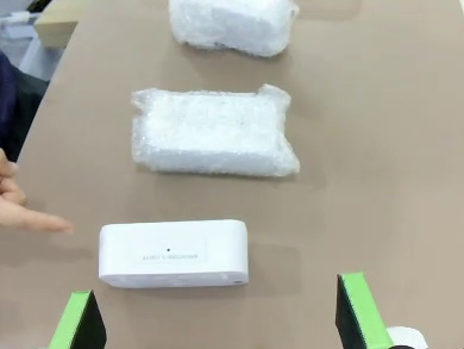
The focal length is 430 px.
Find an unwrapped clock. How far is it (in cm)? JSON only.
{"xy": [175, 255], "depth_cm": 36.4}
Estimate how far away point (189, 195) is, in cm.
47.0
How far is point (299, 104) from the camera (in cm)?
51.3
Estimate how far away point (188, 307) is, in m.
0.41
